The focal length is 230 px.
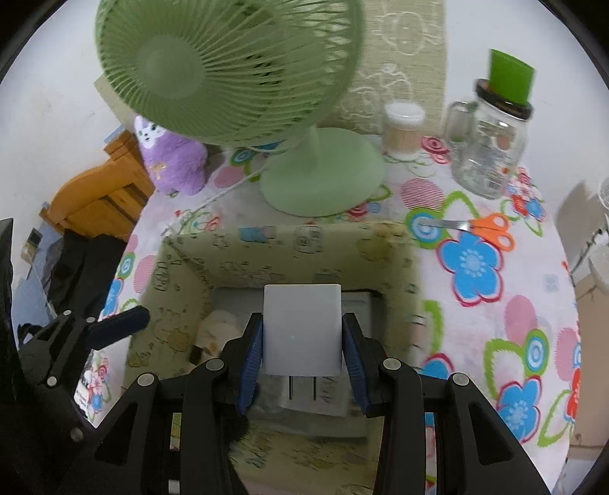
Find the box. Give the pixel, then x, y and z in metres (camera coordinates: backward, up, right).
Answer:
(304, 243), at (-0.147, 0.011, 0.001)

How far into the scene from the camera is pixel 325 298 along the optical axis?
0.110 metres

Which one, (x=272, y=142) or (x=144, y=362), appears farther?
(x=272, y=142)

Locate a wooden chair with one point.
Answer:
[99, 198]

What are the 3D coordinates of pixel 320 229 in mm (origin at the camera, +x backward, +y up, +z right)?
(-140, 19, 11)

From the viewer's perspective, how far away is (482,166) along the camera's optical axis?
0.632 feet

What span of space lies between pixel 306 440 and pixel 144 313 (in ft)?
0.505

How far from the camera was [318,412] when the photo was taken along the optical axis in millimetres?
126

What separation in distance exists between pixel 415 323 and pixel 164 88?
0.203 meters

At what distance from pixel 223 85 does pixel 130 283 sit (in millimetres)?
334

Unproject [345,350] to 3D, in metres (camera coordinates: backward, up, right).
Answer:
(-0.101, -0.041, 0.019)

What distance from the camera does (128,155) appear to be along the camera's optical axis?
1.104 ft

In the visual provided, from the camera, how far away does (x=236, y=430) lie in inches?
3.22

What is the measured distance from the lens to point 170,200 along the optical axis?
0.371 m

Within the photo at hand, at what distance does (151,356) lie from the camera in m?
0.148

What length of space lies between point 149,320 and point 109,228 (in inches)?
31.75

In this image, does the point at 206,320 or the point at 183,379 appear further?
the point at 206,320

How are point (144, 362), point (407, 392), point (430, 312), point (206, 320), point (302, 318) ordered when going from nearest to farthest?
point (407, 392) < point (302, 318) < point (144, 362) < point (430, 312) < point (206, 320)

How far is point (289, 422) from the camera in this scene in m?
0.155

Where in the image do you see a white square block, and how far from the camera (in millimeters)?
(300, 324), 108 millimeters
